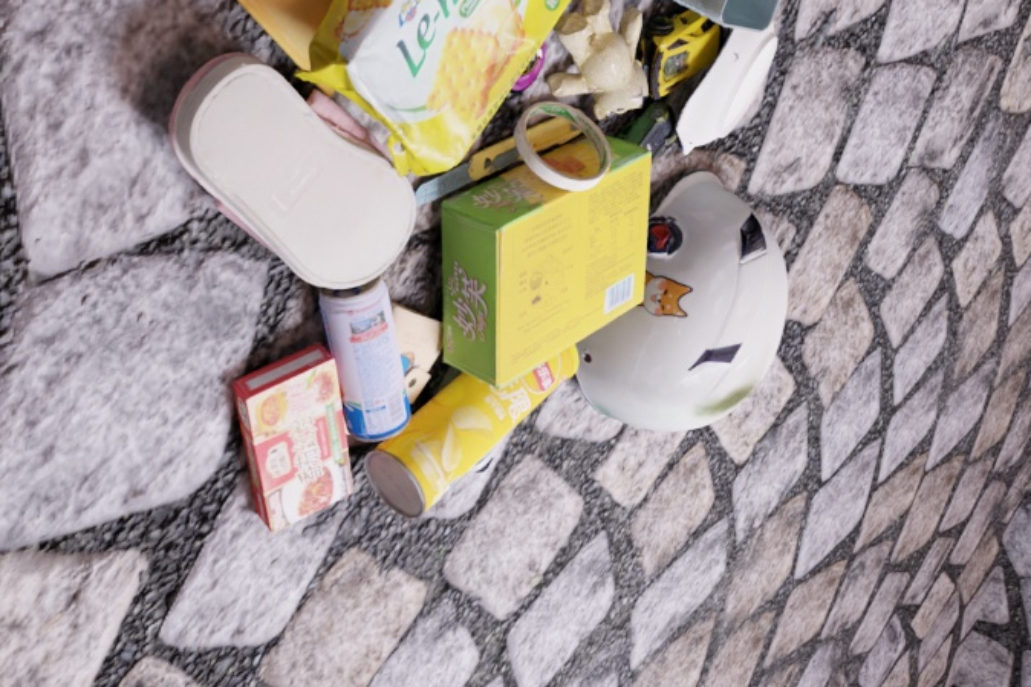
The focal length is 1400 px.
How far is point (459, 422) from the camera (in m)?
1.195
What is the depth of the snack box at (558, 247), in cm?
122.0
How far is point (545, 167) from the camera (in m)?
1.172
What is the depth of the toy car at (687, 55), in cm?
131.1
